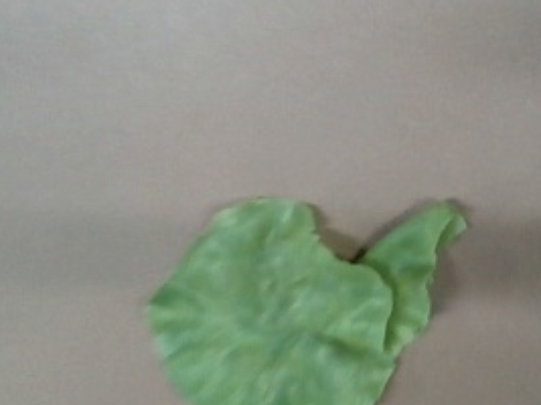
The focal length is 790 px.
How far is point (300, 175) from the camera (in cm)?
32.4
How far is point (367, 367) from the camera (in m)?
0.336
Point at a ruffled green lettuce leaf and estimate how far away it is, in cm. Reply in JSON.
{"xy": [296, 318], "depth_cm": 33.2}
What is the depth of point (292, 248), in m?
0.326
